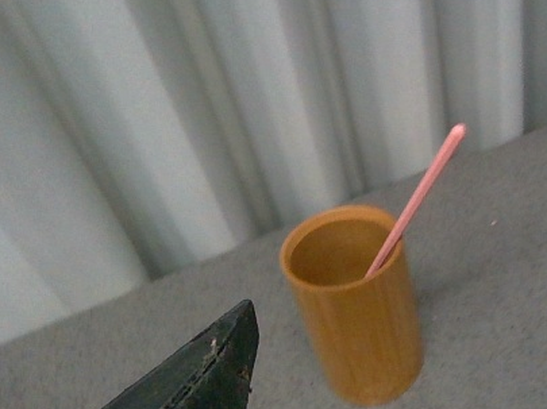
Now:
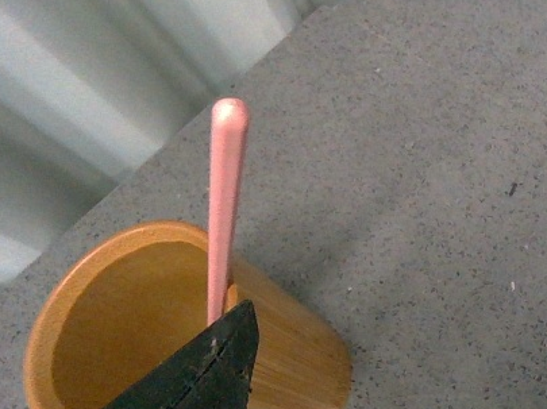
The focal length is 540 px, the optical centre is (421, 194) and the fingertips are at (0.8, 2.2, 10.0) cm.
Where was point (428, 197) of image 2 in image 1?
[504, 279]
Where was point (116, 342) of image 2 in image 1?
[311, 272]
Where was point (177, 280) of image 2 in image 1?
[355, 250]
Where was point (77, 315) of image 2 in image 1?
[302, 244]
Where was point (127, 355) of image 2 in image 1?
[313, 281]
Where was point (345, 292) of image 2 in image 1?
[431, 318]
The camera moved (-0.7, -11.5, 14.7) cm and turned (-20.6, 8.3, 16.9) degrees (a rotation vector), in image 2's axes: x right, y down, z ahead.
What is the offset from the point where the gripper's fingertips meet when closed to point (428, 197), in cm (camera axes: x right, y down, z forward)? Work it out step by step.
In image 1: (504, 279)
Lens distortion: small
With the camera's turn undone = (504, 279) rotated by (20.6, -8.3, -16.9) degrees = (418, 69)
Shift in y = 69 - 197 = -128 px
Pixels from centre = 69 - 194 = -125 px
Depth = (focal length · move down - pixels from centre · move ahead) / shift = (540 · (-11.5) - (-125) · 14.7) / (-128) = (-6210 - (-1837.5)) / (-128) = -4372.5 / (-128) = 34.2 cm
Right of the camera = (x - centre x) · depth / focal length = (428 - 421) · 34.2 / 540 = 0.4 cm
Down from the camera = (y - centre y) · depth / focal length = (197 - 194) · 34.2 / 540 = 0.2 cm
Offset = (right, down, depth) - fingertips = (0.4, 0.2, 34.2) - (0.8, 2.2, 10.0) = (-0.4, -2.0, 24.2) cm
Between the fingers? no
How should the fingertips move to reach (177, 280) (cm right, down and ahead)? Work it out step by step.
In image 1: (355, 250)
Lens distortion: small
With the camera's turn undone = (355, 250) rotated by (20.6, -8.3, -16.9) degrees = (262, 84)
Shift in y = 84 - 280 = -196 px
Pixels from centre = 84 - 194 = -110 px
Depth = (focal length · move down - pixels from centre · move ahead) / shift = (540 · (-11.5) - (-110) · 14.7) / (-196) = (-6210 - (-1617)) / (-196) = -4593 / (-196) = 23.4 cm
Right of the camera = (x - centre x) · depth / focal length = (177 - 421) · 23.4 / 540 = -10.6 cm
Down from the camera = (y - centre y) · depth / focal length = (280 - 194) · 23.4 / 540 = 3.7 cm
Offset = (right, down, depth) - fingertips = (-10.6, 3.7, 23.4) - (0.8, 2.2, 10.0) = (-11.4, 1.5, 13.4) cm
Between the fingers? no
